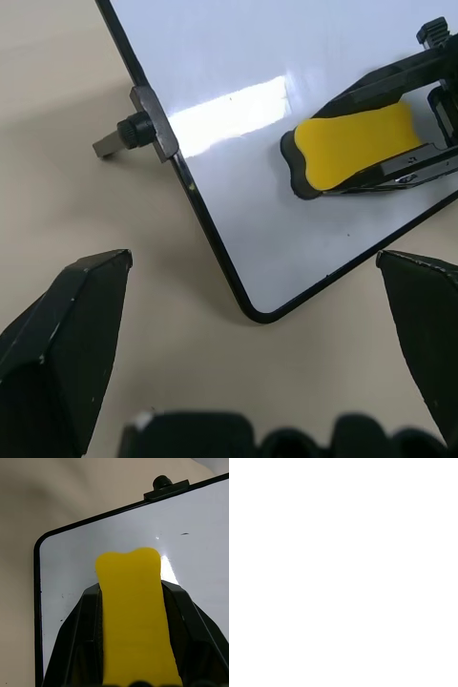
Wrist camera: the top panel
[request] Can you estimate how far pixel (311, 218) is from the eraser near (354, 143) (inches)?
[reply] About 1.6 inches.
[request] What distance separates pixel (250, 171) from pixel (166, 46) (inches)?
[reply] About 2.5 inches.
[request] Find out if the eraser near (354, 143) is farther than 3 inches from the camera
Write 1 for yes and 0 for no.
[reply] 1
